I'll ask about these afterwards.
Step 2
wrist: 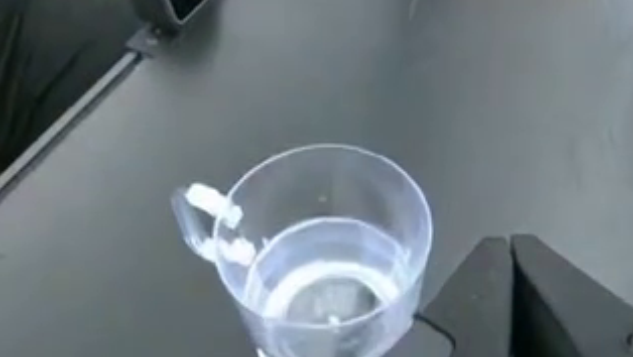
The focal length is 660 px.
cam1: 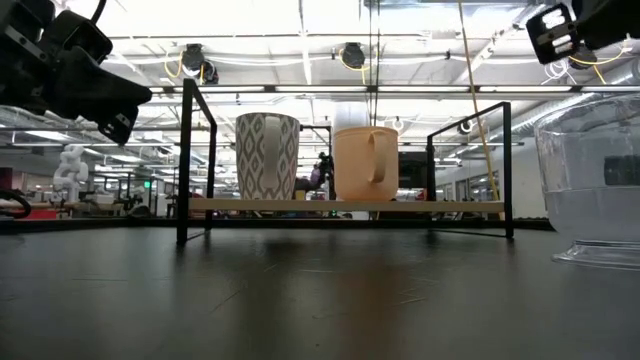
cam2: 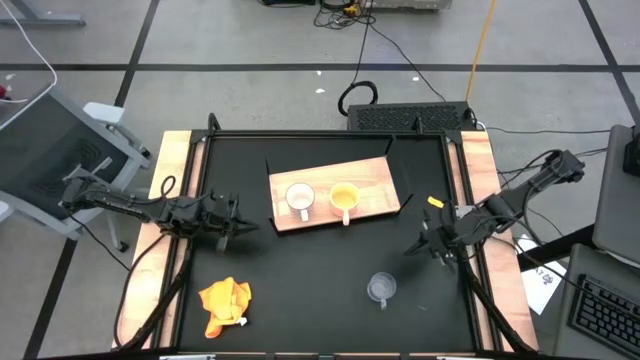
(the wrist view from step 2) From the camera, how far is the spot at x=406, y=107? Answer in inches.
14.2 in
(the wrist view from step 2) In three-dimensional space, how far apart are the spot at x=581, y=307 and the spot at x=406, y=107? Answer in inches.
11.6 in
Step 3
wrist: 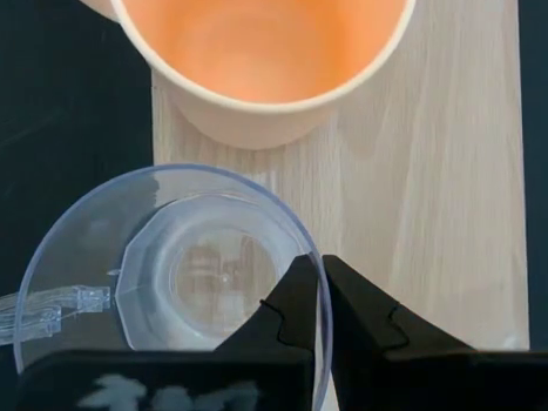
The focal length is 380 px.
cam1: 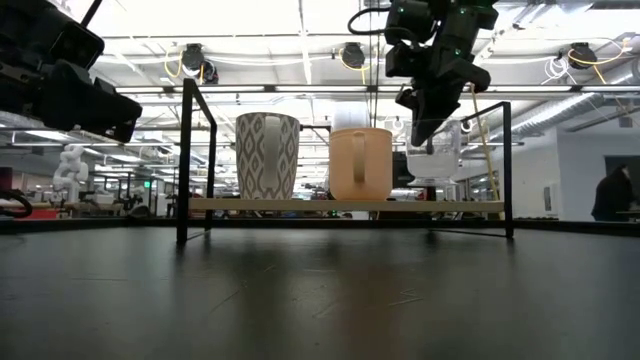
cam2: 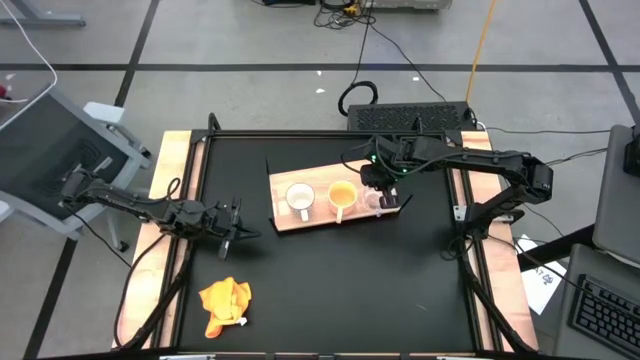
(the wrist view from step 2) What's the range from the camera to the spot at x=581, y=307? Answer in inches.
2.9 in
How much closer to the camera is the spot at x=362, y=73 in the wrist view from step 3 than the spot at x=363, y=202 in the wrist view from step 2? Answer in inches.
5.5 in
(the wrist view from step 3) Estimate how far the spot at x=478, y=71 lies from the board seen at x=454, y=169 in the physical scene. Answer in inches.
2.3 in
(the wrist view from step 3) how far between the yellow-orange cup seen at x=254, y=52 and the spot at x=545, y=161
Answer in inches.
6.9 in
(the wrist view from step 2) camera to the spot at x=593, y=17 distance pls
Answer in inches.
15.5 in
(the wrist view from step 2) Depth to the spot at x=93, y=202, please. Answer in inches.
13.3 in
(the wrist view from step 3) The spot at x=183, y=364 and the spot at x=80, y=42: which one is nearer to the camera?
the spot at x=183, y=364
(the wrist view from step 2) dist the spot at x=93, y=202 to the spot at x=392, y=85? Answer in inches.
6.5 in
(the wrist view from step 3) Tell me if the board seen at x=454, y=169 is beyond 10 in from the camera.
no
